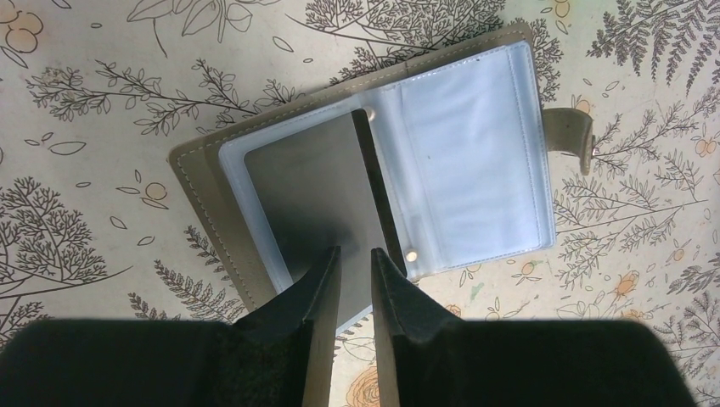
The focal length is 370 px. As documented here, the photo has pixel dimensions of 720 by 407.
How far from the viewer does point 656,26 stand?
195mm

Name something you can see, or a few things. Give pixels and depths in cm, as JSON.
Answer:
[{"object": "grey card", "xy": [306, 195], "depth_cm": 13.0}]

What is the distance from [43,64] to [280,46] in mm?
80

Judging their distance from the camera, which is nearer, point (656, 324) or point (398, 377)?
point (398, 377)

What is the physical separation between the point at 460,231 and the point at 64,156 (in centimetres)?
16.6

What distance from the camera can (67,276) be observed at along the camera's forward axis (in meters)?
0.143

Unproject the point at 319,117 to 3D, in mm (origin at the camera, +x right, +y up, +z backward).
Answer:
(-15, 32, -130)

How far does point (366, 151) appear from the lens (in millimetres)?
149

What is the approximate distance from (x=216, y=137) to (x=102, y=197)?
0.049 meters

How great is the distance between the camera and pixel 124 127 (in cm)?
13.5

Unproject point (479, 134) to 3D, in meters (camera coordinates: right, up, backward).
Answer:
(0.051, 0.032, -0.160)

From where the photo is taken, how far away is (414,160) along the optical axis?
0.537 ft

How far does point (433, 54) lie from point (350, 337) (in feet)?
0.474

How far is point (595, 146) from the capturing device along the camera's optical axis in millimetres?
205

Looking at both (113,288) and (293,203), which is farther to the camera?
(113,288)

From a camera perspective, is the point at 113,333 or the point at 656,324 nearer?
the point at 113,333

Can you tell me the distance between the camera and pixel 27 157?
5.06 inches

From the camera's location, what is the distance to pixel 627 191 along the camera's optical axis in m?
0.223
